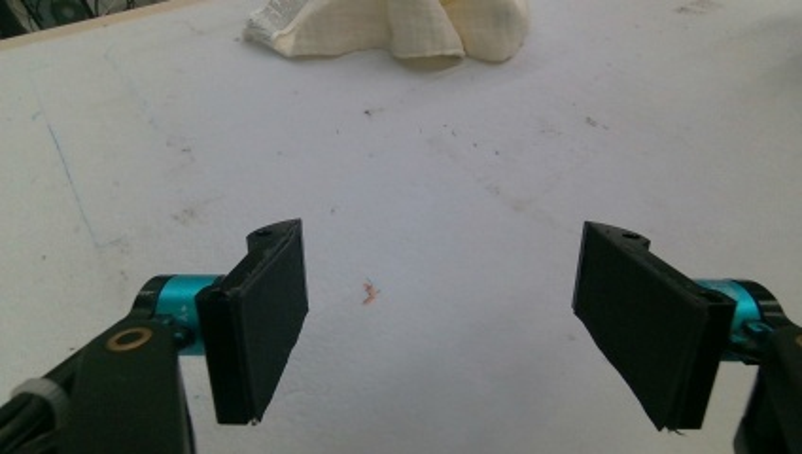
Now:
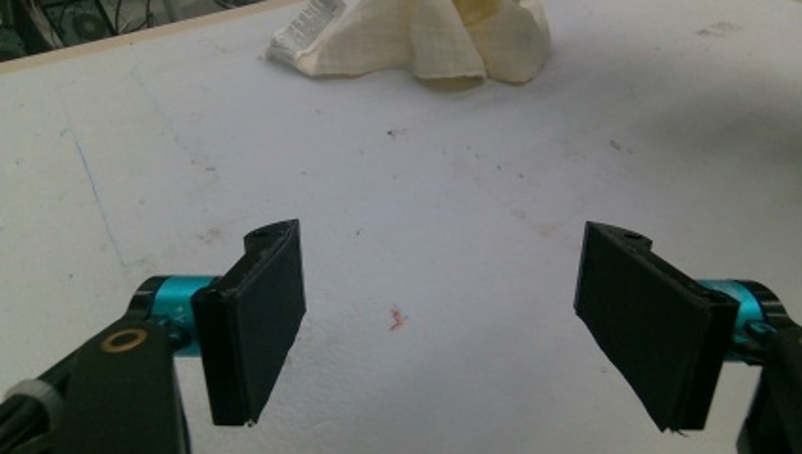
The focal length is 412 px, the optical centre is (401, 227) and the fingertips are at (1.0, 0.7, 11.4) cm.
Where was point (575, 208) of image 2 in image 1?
[550, 183]
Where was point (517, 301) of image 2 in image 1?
[490, 275]
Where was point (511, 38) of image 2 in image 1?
[490, 16]
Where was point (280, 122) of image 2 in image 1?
[257, 103]
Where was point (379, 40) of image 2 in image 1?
[356, 19]
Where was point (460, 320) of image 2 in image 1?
[433, 293]
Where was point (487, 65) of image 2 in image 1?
[464, 44]
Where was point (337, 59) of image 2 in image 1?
[314, 39]
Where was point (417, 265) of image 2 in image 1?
[390, 241]
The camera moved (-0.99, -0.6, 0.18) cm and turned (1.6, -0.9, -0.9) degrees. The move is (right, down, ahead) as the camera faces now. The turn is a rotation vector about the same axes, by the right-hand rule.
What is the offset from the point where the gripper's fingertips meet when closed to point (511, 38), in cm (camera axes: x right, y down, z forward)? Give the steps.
Match in image 1: (490, 16)
Lens distortion: small, but the point shifts too little to triangulate reliably
Estimated depth ~ 30.2 cm
Right of the camera = (x - centre x) * depth / focal length = (511 - 401) * 30.2 / 412 = 8.1 cm
Down from the camera = (y - centre y) * depth / focal length = (38 - 227) * 30.2 / 412 = -13.9 cm
Offset = (right, down, depth) - fingertips = (8.1, -13.9, 30.2) - (1.0, 0.7, 11.4) = (7.1, -14.6, 18.8) cm
Would closing now pinch that exact spot? no
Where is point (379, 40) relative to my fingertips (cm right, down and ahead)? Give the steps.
Match in image 1: (356, 19)
Lens distortion: small
With the camera's turn undone = (356, 19) rotated by (-1.6, 0.9, 0.9) degrees = (366, 33)
Shift in x = 366 - 379 = -13 px
Pixels from centre = 366 - 401 = -35 px
Depth = (focal length * move right - pixels from centre * move ahead) / shift = (412 * (-0.99) - (-35) * 0.18) / (-13) = (-407.88 - (-6.3)) / (-13) = -401.58 / (-13) = 30.9 cm
Right of the camera = (x - centre x) * depth / focal length = (379 - 401) * 30.9 / 412 = -1.6 cm
Down from the camera = (y - centre y) * depth / focal length = (40 - 227) * 30.9 / 412 = -14.0 cm
Offset = (right, down, depth) - fingertips = (-1.6, -14.0, 30.9) - (1.0, 0.7, 11.4) = (-2.6, -14.7, 19.5) cm
Would closing now pinch that exact spot? no
